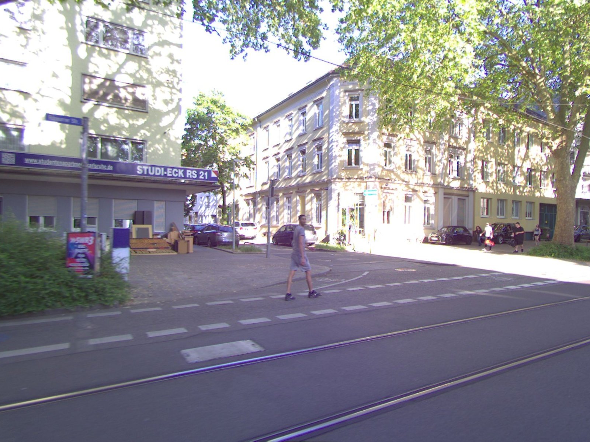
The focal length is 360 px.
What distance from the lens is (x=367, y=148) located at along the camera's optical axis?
27.3 m

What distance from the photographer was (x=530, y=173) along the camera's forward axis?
3881 centimetres

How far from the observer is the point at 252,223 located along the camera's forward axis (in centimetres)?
3431

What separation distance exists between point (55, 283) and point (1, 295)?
0.79 meters

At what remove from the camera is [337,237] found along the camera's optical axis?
74.0 ft

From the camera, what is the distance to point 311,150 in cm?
3049

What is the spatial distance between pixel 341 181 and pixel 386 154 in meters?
4.21

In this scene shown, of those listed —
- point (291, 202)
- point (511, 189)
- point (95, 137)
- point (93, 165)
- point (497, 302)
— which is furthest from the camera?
point (511, 189)

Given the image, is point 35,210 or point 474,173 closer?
point 35,210

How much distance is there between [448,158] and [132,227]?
2634 centimetres

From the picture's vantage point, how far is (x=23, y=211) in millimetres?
16665

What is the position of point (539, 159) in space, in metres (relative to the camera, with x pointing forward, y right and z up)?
(39.34, 26.78, 6.48)

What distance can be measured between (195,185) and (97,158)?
457cm

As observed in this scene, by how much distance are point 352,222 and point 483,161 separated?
16649 millimetres

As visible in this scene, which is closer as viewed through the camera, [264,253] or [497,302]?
[497,302]

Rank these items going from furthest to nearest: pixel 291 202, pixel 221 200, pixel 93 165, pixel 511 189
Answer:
pixel 221 200 → pixel 511 189 → pixel 291 202 → pixel 93 165

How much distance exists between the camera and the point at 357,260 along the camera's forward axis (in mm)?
15607

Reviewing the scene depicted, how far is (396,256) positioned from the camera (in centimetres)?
1765

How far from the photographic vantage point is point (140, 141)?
63.4 ft

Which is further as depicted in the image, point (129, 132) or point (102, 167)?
point (129, 132)

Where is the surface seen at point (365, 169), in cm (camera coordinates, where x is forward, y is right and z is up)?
(2732, 531, 370)

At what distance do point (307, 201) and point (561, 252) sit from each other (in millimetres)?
17913

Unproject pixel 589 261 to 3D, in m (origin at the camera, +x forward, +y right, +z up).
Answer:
(17.17, 14.15, -1.86)
